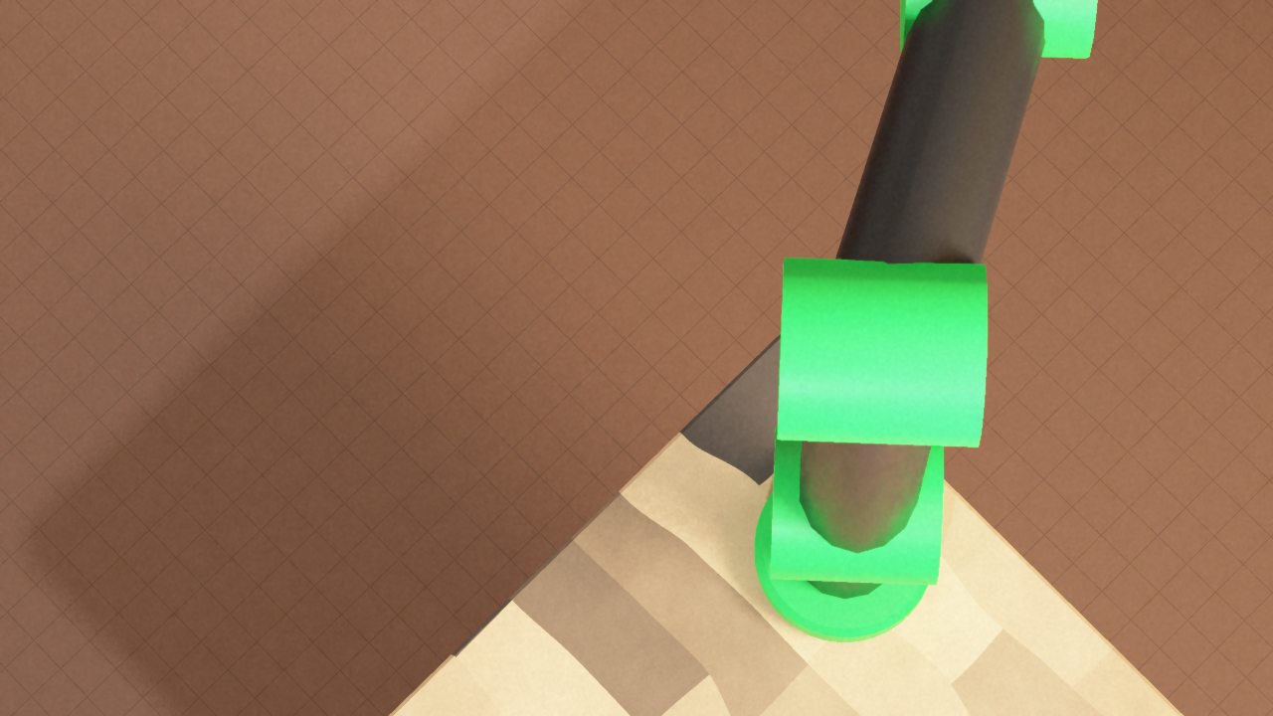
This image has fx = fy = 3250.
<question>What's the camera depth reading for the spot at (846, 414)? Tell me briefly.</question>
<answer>Around 3.9 feet.</answer>
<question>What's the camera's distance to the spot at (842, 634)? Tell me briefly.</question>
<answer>Close to 5.3 feet.</answer>
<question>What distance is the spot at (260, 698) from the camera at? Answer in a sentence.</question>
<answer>It's roughly 7.6 feet from the lens.</answer>
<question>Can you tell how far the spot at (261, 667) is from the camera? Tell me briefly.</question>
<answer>Around 7.7 feet.</answer>
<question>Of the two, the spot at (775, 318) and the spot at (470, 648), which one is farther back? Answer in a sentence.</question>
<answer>The more distant is the spot at (775, 318).</answer>
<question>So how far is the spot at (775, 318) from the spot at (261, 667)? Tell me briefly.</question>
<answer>Just about 1.5 feet.</answer>
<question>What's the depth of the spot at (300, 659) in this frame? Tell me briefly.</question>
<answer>Somewhere near 7.7 feet.</answer>
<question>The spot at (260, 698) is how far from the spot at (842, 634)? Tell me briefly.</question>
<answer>Best guess: 2.7 feet.</answer>
